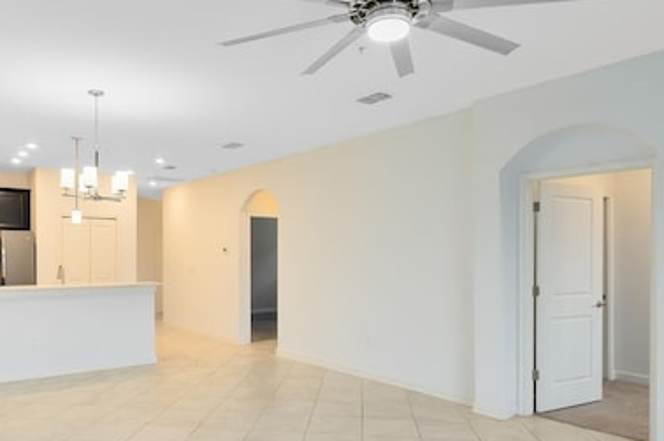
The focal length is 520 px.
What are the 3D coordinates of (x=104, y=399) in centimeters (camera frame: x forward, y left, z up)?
(470, 218, -172)

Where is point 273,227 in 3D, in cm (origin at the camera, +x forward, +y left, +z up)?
(1150, 135, -17)

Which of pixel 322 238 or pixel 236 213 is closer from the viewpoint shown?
pixel 322 238

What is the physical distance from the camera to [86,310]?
19.2ft

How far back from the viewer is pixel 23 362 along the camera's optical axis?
212 inches

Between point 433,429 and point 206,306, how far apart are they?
5258 mm

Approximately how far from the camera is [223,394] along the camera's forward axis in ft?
16.4

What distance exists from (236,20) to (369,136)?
3.10 m

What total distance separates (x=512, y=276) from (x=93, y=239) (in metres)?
6.35

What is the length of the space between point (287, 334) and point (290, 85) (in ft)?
12.5

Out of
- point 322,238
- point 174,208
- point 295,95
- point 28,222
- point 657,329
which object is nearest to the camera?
point 657,329

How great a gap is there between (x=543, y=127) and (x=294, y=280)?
3638 mm

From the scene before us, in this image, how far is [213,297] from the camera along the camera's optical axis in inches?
329

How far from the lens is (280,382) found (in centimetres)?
554

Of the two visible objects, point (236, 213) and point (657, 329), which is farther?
point (236, 213)

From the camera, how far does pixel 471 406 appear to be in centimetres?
474

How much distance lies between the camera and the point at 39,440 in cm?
360

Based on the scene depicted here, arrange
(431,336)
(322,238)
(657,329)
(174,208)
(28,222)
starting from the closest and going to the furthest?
(657,329), (431,336), (322,238), (28,222), (174,208)

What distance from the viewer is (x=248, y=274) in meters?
7.87

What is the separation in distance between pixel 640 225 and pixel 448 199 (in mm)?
2343

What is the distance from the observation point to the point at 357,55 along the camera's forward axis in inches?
140

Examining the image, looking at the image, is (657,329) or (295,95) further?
(295,95)

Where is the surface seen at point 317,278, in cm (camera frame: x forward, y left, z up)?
(646, 21, -73)
